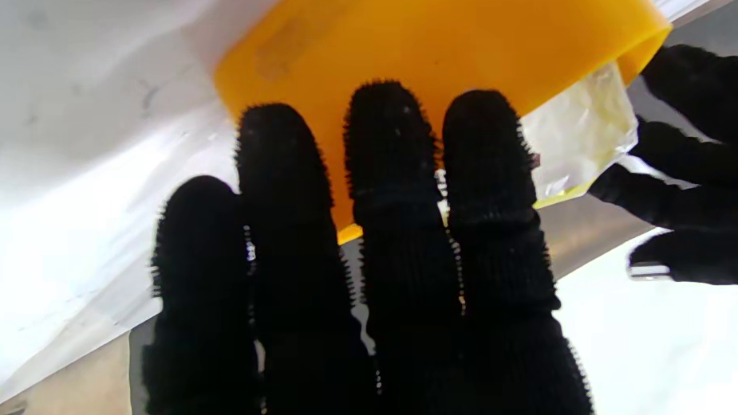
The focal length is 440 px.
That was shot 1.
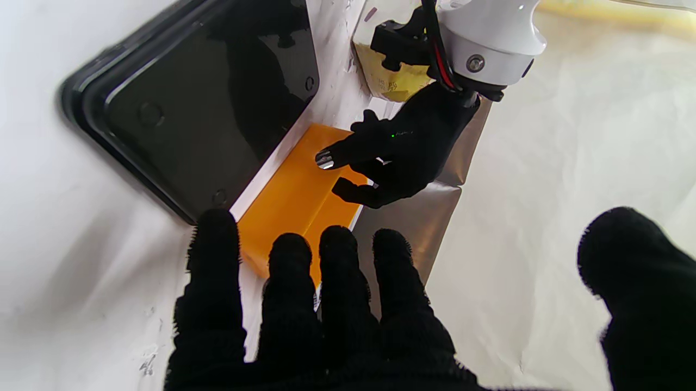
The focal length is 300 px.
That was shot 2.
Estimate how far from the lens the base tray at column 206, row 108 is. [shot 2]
0.159 m
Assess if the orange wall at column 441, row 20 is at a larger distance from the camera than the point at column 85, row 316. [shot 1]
no
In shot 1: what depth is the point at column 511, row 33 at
0.104 m
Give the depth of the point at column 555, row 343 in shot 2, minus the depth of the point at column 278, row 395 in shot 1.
0.419 m
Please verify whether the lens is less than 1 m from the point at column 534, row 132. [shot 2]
yes
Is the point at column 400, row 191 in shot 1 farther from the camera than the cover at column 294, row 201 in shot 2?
no
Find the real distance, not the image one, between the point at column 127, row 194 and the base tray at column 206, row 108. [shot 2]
0.061 m
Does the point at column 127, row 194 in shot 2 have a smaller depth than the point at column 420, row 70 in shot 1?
no
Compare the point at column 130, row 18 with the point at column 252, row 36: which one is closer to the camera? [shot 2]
the point at column 130, row 18
